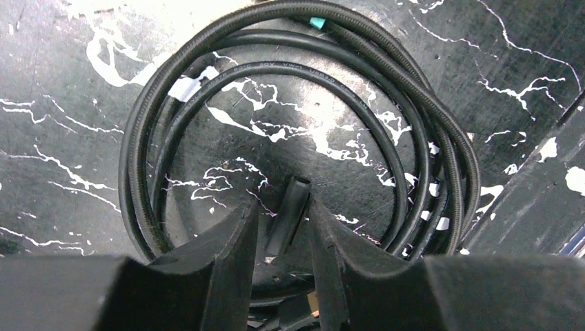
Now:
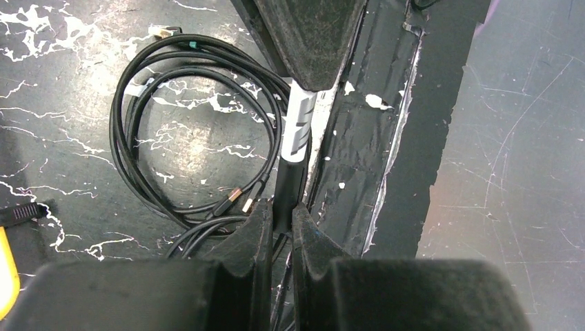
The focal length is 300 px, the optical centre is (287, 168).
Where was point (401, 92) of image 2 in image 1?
out of view
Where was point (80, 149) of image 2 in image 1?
[62, 178]
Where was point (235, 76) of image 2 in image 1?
[373, 95]
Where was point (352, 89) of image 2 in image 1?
[553, 154]
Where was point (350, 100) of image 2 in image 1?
[541, 171]
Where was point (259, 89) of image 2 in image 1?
[405, 129]
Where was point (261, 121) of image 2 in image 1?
[391, 184]
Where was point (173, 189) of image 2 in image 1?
hidden
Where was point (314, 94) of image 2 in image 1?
moved
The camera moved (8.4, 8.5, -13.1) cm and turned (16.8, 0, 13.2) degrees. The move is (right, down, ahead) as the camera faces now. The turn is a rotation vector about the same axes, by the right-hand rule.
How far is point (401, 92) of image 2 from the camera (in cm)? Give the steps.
Same point in image 1: out of view, so can't triangulate
Estimated depth ≈ 30.2 cm
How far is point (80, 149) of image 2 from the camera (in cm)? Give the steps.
Same point in image 1: (62, 178)
Lens distortion: small
Corrected for the turn = (62, 178) rotated by (-16.8, 0, -13.2) degrees = (63, 326)
Parallax in y = 326 - 149 = 177 px
Pixels from centre = 326 - 168 = 158 px
Depth = (focal length × move down - pixels from centre × move ahead) / parallax = (300 × 8.5 - 158 × (-13.1)) / 177 = (2550 - (-2069.8)) / 177 = 4619.8 / 177 = 26.1 cm
